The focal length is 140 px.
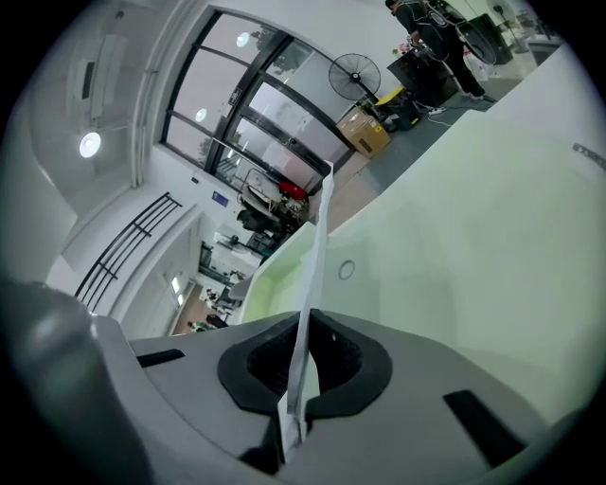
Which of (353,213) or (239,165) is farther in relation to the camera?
(239,165)

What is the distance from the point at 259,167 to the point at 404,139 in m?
2.748

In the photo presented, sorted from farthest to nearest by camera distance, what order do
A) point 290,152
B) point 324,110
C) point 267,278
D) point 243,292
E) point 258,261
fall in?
point 258,261 > point 290,152 > point 324,110 > point 243,292 > point 267,278

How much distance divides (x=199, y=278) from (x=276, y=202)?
201.11 inches

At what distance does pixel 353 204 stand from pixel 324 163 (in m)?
1.614

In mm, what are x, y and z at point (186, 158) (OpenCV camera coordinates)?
(-3173, -2114, 2698)

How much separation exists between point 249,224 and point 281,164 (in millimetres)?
1573

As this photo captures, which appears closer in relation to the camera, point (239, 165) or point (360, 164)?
point (360, 164)

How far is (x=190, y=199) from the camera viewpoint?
3.162m

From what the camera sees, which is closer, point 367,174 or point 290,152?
point 367,174

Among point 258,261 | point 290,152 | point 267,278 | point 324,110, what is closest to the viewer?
point 267,278

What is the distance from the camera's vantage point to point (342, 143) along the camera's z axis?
2504 mm

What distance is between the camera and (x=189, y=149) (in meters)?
2.558

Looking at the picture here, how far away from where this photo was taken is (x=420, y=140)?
1.175m

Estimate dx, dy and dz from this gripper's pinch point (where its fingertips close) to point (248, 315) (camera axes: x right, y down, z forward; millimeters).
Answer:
(-124, 111, 169)

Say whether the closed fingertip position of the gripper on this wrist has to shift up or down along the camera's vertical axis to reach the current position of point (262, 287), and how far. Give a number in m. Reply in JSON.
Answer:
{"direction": "down", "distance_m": 0.059}

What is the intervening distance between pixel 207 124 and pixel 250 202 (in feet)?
6.838

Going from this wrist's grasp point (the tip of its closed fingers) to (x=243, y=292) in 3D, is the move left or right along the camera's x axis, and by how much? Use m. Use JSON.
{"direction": "left", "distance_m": 0.505}

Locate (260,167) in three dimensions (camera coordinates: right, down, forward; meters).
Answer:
(-1.062, -1.616, 2.853)

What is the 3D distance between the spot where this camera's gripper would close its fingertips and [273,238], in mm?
2419

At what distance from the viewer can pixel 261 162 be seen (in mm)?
2834

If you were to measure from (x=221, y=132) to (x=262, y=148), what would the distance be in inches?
39.56

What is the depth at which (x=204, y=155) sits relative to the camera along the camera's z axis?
2699mm

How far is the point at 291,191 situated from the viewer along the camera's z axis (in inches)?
110.36

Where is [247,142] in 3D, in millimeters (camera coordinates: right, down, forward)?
(-1302, -2077, 2539)

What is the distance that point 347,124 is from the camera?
196.4cm

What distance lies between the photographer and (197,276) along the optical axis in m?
4.986
